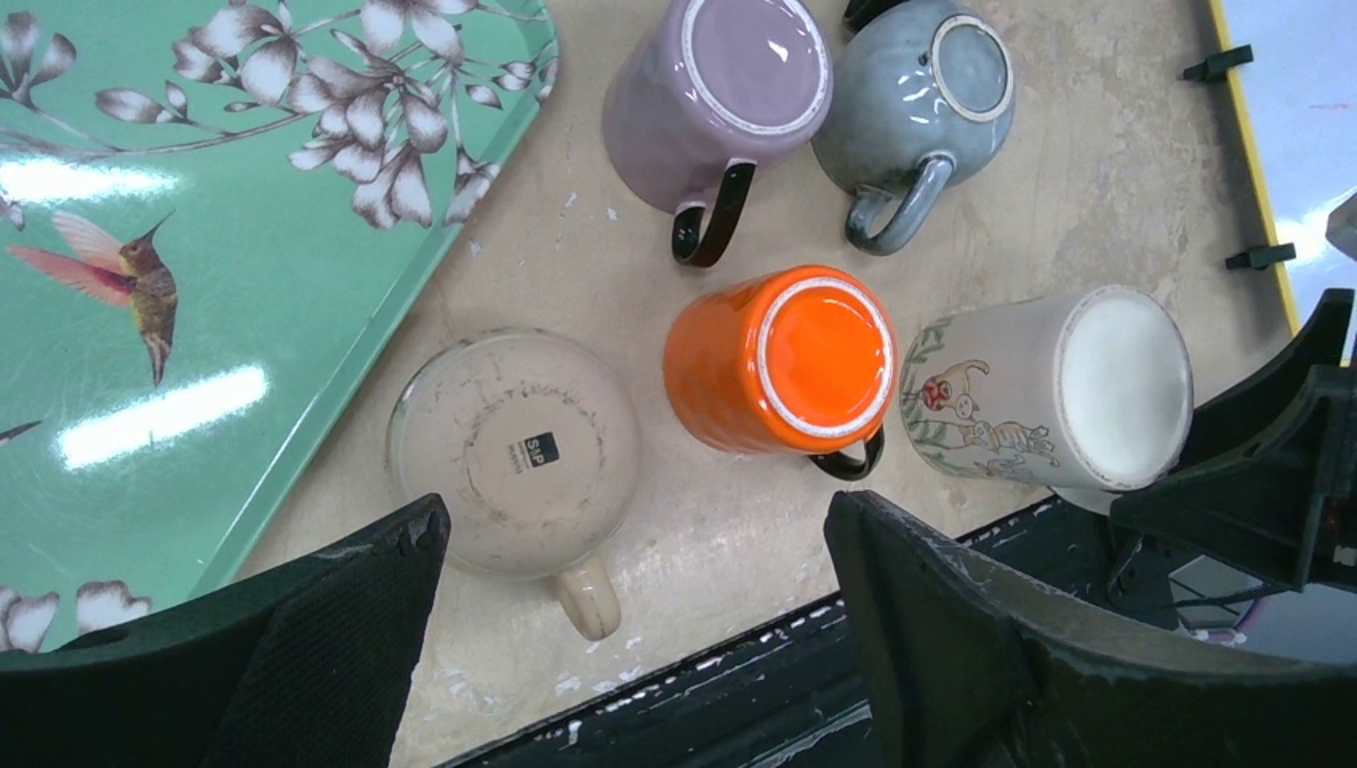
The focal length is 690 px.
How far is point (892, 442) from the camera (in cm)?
41.4
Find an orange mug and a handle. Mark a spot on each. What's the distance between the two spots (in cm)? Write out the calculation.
Orange mug: at (780, 348), depth ~ 29.0 cm
Handle: at (888, 240), depth ~ 35.8 cm
Offset in the image plane ~ 8.9 cm
Depth offset = 35.8 - 29.0 = 6.8 cm
Straight-line distance = sqrt(offset in the image plane**2 + depth offset**2) = sqrt(8.9**2 + 6.8**2) = 11.2 cm
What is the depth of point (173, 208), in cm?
27.5
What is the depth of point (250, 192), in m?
0.29
